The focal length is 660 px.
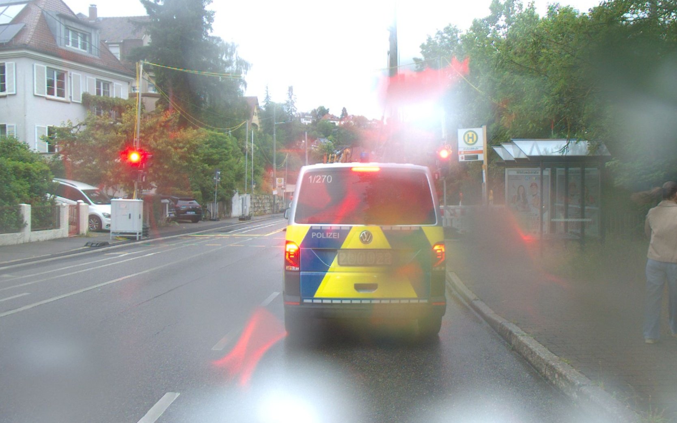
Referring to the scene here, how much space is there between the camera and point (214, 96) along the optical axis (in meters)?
50.9

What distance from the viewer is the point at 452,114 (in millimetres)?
33551

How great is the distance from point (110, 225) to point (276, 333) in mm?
21236

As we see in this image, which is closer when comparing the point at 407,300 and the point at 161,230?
the point at 407,300

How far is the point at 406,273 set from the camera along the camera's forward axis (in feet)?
23.0

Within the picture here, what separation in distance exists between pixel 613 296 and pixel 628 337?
3.44 metres

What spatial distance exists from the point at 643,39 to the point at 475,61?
1893cm

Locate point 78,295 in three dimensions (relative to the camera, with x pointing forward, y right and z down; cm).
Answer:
(1033, -406, 124)

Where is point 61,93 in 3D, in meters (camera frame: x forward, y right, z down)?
(38.28, -16.11, -6.51)

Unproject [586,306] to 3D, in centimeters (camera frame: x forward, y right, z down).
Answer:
(905, 344, 126)

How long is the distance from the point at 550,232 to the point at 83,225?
52.2ft

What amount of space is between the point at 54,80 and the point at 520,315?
36.3 metres

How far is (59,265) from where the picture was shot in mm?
15119

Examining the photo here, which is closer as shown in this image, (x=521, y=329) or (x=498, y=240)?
(x=521, y=329)

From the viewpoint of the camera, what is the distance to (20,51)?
3345 cm

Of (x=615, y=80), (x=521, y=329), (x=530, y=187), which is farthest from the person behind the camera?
(x=530, y=187)

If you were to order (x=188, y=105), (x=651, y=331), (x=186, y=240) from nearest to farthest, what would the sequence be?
(x=651, y=331), (x=186, y=240), (x=188, y=105)

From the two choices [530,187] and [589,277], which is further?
[530,187]

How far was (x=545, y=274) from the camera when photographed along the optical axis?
12.7 metres

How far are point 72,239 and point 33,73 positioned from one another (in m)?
16.4

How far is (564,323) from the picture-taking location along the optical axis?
7.66m

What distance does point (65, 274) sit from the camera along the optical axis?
521 inches

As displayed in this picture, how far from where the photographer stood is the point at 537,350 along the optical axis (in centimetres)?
642
